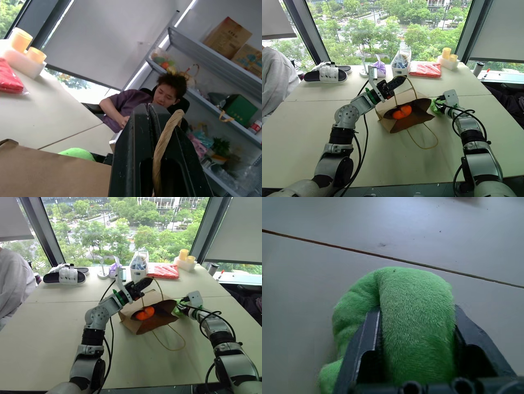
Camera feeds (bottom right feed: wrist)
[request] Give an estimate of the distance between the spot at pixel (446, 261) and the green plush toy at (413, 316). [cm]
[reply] ~11.6 centimeters
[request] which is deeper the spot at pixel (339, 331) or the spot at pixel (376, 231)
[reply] the spot at pixel (376, 231)
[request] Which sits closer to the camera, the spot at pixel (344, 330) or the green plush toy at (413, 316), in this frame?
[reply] the green plush toy at (413, 316)
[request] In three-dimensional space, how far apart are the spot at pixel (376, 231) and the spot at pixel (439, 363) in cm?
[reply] ~14.6 centimeters
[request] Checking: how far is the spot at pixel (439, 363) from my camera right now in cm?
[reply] ~6.2 centimeters
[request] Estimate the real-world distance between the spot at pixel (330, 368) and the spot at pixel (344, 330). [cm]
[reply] ~2.3 centimeters
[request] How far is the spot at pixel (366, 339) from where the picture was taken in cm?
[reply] ~6.4 centimeters
